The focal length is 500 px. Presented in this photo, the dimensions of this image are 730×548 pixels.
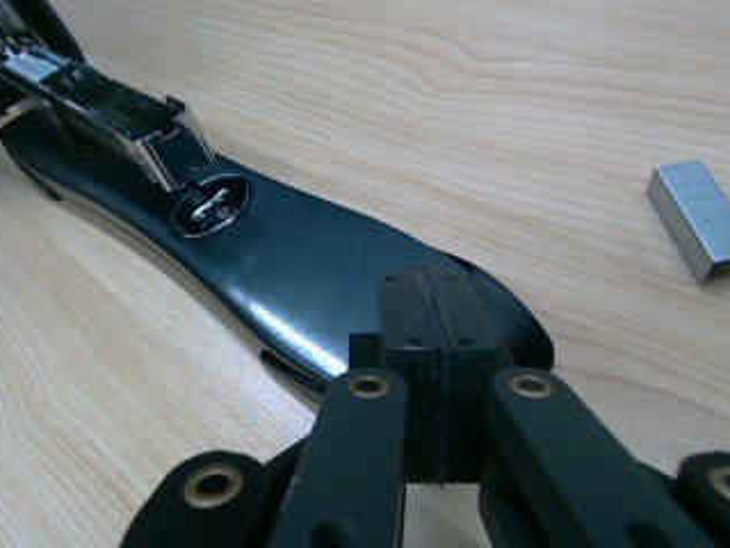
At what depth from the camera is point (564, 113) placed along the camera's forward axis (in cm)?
17.5

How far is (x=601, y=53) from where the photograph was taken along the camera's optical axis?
192 mm

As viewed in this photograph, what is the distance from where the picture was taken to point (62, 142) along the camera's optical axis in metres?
0.192

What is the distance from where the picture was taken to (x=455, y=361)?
6.5 centimetres

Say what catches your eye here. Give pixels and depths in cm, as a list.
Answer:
- open metal channel (99, 108): 15.3 cm
- staple strip (706, 215): 12.5 cm

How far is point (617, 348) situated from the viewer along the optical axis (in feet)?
0.389

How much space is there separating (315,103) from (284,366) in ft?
0.415

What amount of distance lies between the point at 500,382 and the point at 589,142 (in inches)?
5.13

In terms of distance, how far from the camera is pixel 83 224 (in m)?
0.190

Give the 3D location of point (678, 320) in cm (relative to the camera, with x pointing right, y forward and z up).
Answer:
(7.7, 12.0, -1.2)

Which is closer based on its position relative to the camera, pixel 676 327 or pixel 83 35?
pixel 676 327

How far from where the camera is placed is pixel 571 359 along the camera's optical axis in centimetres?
11.9

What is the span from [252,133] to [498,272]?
0.122 meters

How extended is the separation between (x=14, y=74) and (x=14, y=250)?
0.212 feet

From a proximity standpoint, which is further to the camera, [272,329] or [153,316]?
[153,316]

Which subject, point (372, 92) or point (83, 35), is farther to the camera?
point (83, 35)

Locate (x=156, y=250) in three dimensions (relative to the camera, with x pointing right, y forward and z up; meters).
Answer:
(-0.067, 0.160, 0.008)

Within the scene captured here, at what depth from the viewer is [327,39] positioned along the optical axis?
0.793 feet
